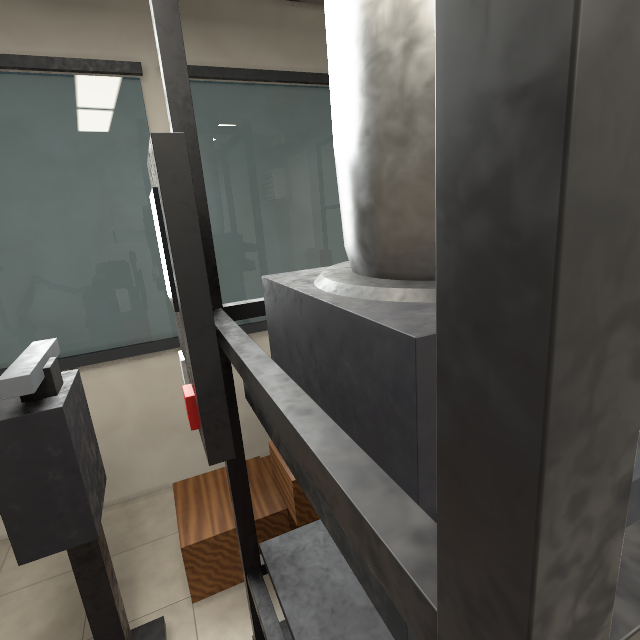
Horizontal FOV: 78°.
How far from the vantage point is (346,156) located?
801 mm

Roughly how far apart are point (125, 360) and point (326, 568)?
186.3cm

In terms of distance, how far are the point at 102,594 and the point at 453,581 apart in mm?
1793

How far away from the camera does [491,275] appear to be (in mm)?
177

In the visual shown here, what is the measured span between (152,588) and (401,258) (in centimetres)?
231.5

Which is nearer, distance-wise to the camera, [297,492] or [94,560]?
[94,560]

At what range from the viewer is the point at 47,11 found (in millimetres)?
2107

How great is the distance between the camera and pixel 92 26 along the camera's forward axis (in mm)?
2196

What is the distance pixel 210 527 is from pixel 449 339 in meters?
2.202

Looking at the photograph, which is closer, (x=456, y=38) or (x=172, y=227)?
(x=456, y=38)

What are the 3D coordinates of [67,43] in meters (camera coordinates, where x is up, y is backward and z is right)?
(1.512, -2.168, -1.381)

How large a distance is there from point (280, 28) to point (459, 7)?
3016 millimetres

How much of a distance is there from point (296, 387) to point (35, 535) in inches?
47.20

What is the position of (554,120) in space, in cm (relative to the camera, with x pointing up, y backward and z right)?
(7.0, -13.9, 8.2)

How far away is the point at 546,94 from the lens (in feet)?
0.459

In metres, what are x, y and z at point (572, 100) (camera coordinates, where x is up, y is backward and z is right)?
(0.074, -0.133, 0.085)

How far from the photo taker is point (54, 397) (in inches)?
50.97

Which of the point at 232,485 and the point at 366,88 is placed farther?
the point at 232,485

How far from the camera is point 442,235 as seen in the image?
0.659 ft

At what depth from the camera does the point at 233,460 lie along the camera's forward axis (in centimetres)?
148.0

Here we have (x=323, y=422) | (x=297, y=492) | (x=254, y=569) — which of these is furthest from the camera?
(x=297, y=492)

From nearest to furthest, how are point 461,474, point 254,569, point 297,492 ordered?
point 461,474, point 254,569, point 297,492

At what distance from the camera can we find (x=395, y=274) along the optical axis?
0.788 metres
